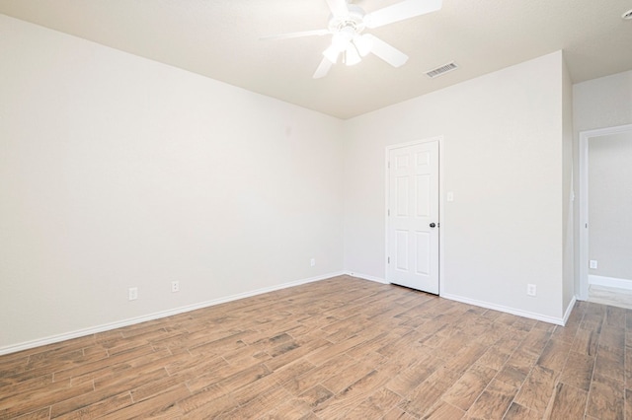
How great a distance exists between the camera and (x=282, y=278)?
4.17 metres

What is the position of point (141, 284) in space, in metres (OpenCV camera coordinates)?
(-1.83, 0.78, 2.94)

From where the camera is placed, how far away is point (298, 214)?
4.39m

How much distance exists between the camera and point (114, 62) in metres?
2.77

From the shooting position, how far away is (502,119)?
3188mm

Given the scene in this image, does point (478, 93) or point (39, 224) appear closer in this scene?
point (39, 224)

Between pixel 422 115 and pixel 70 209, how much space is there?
165 inches

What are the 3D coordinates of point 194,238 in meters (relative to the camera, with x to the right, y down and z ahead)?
(-1.44, 0.33, 3.29)

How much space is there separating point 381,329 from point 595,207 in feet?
14.2

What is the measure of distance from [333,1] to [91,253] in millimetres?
2982

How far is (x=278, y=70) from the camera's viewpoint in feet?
10.5

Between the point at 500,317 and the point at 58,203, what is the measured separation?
449cm

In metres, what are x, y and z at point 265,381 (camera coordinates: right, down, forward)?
(-0.35, 1.18, 1.92)

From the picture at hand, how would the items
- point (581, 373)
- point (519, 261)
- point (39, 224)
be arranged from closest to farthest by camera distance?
point (581, 373)
point (39, 224)
point (519, 261)

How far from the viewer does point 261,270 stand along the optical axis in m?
3.92

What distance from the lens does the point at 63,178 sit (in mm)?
2531

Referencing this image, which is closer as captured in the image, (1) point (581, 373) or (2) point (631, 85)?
(1) point (581, 373)

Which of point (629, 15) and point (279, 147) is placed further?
point (279, 147)

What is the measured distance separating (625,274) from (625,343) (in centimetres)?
258

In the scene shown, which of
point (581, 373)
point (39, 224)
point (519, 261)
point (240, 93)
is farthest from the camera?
point (240, 93)

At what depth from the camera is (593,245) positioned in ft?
14.6

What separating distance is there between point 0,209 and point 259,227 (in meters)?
2.42

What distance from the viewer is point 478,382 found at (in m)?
1.91
